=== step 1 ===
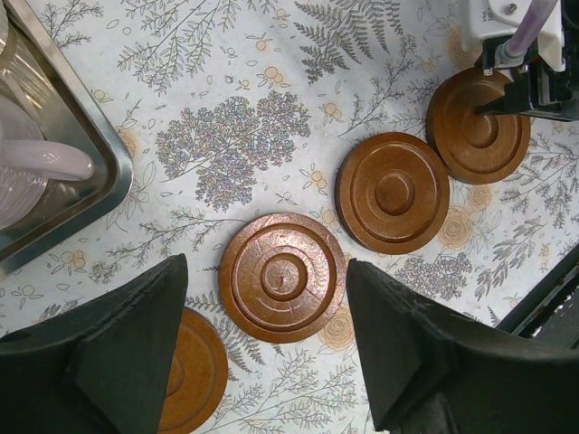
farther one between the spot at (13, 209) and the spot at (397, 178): spot at (397, 178)
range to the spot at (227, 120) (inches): 12.6
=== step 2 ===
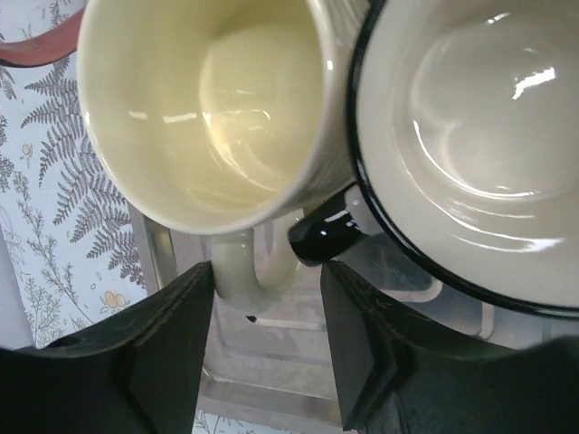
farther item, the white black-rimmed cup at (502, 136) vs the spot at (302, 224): white black-rimmed cup at (502, 136)
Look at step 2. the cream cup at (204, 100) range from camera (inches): 6.0
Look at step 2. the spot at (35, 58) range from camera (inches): 5.6
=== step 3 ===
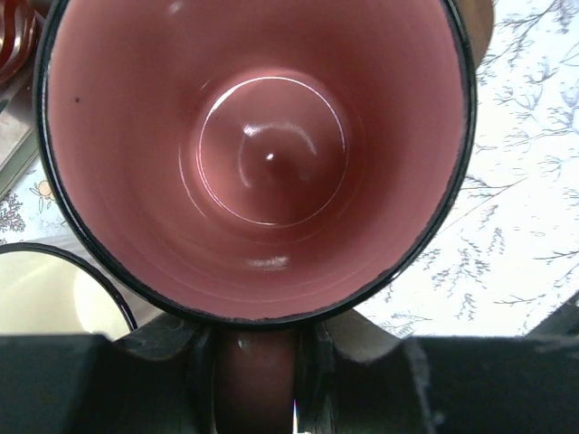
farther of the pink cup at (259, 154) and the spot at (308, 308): pink cup at (259, 154)
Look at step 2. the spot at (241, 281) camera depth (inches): 5.3
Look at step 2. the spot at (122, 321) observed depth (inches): 3.3
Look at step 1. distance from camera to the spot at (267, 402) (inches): 13.0
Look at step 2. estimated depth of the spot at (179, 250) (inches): 9.4
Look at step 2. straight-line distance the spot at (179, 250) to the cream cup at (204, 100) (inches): 4.6
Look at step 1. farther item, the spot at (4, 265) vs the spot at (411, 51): spot at (411, 51)
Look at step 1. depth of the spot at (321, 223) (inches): 13.5
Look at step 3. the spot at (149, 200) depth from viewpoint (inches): 4.3
